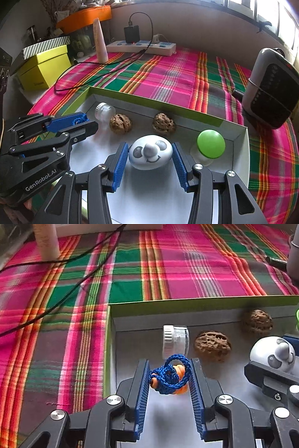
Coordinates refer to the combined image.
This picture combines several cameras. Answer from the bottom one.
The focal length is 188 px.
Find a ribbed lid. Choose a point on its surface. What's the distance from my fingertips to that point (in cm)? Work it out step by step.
Where the fingertips would meet: at (168, 365), depth ≈ 13.1 cm
Ribbed lid: at (175, 341), depth ≈ 13.4 cm
Forward = object depth − fingertip depth = 13.4 − 13.1 = 0.3 cm
Right of the fingertips ≈ 0.5 cm
Down from the fingertips ≈ -1.7 cm
Straight-line distance = √(forward² + right² + down²) = √(0.3² + 0.5² + (-1.7)²) = 1.8 cm
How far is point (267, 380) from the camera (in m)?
0.11
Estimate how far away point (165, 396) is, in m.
0.13
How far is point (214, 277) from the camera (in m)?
0.23
